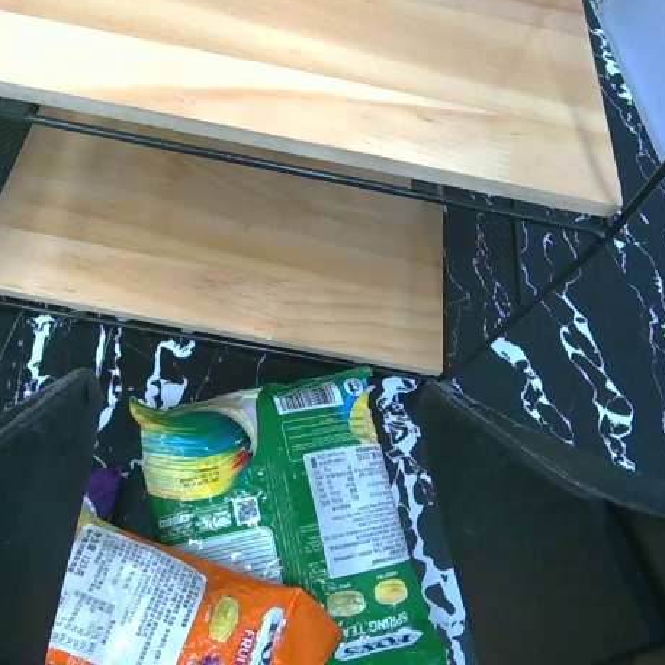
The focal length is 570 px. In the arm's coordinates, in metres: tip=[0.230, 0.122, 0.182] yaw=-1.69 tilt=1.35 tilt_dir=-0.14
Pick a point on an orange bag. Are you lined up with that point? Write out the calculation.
Orange bag: at (143, 603)
Where the gripper would land, going straight down: (230, 497)
Error right in the picture ≈ -0.037 m
Error up in the picture ≈ -0.048 m
Picture right, in the arm's axes = (cos(yaw), sin(yaw)) = (cos(-1.69), sin(-1.69)) = (-0.119, -0.993)
Picture up, in the arm's axes = (-sin(yaw), cos(yaw)) = (0.993, -0.119)
Move = error right * picture right + error up * picture up = -0.037 * (-0.119, -0.993) + (-0.048) * (0.993, -0.119) = (-0.043, 0.042) m
Goal = tip + move = (0.230, 0.122) + (-0.043, 0.042) = (0.187, 0.164) m
Distance to move = sqrt((-0.043)^2 + 0.042^2) = 0.060 m
Lined up (within 0.02 m)? 0.060 >= 0.02, so no
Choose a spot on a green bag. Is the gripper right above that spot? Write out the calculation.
Green bag: at (269, 482)
Where the gripper would land, going straight down: (230, 497)
Error right in the picture ≈ 0.019 m
Error up in the picture ≈ 0.007 m
Picture right, in the arm's axes = (cos(yaw), sin(yaw)) = (cos(-1.69), sin(-1.69)) = (-0.119, -0.993)
Picture up, in the arm's axes = (-sin(yaw), cos(yaw)) = (0.993, -0.119)
Move = error right * picture right + error up * picture up = 0.019 * (-0.119, -0.993) + 0.007 * (0.993, -0.119) = (0.005, -0.020) m
Goal = tip + move = (0.230, 0.122) + (0.005, -0.020) = (0.235, 0.102) m
Distance to move = sqrt(0.005^2 + (-0.020)^2) = 0.021 m
Lined up (within 0.02 m)? 0.021 >= 0.02, so no
